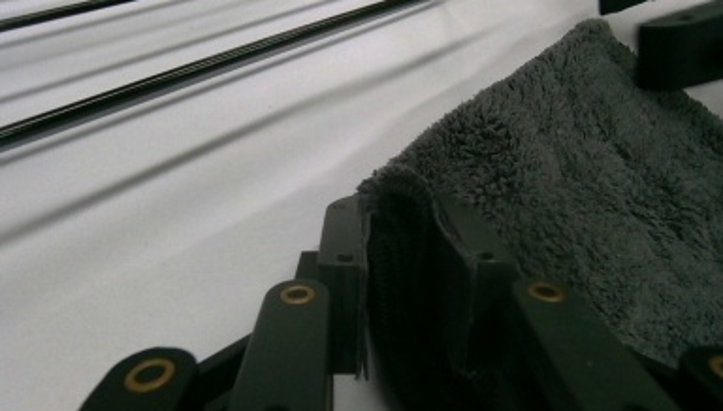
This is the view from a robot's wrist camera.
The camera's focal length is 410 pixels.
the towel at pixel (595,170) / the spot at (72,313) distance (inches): 5
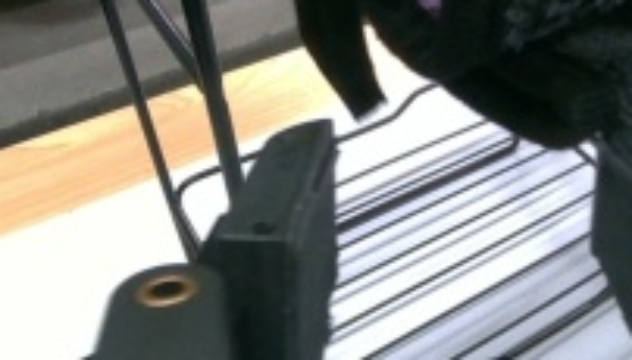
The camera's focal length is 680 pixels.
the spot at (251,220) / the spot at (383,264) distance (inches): 11
